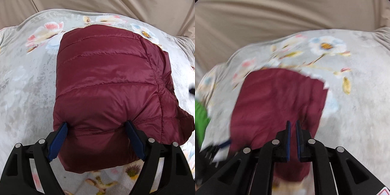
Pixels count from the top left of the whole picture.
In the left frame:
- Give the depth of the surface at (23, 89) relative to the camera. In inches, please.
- Close to 7.6 inches.
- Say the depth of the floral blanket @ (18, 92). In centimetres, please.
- It's 18.6 centimetres away.
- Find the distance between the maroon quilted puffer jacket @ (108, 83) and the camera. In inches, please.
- I'd say 4.7 inches.
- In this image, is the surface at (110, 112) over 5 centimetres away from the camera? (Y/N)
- Y
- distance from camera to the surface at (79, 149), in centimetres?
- The surface at (79, 149) sits about 10.3 centimetres away.
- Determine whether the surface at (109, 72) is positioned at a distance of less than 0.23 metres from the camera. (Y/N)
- Y
